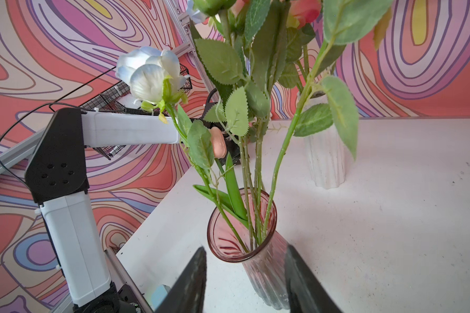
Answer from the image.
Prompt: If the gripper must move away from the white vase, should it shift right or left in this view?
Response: left

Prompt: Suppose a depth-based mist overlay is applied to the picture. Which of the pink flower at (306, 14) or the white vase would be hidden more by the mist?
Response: the white vase

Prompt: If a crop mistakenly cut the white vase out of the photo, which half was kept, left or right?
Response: left

